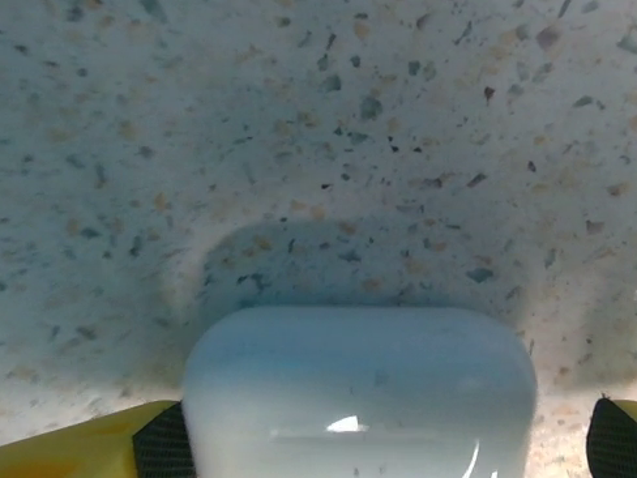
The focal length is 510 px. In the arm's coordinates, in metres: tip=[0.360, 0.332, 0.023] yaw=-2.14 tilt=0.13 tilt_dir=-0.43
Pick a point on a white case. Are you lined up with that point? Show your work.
White case: pixel (358, 423)
Spot straight below the gripper: (393, 427)
Gap right in the picture ≈ -0.005 m
Gap up in the picture ≈ 0.010 m
Picture right, in the arm's axes = (cos(yaw), sin(yaw)) = (cos(-2.14), sin(-2.14)) = (-0.539, -0.842)
Picture up, in the arm's axes = (-sin(yaw), cos(yaw)) = (0.842, -0.539)
Move = gap right * picture right + gap up * picture up = -0.005 * (-0.539, -0.842) + 0.010 * (0.842, -0.539) = (0.011, -0.001) m
New position = tip + move = (0.360, 0.332) + (0.011, -0.001) = (0.371, 0.331) m
Distance to move = sqrt(0.011^2 + (-0.001)^2) = 0.011 m
Lined up (within 0.02 m)? 0.011 < 0.02, so yes
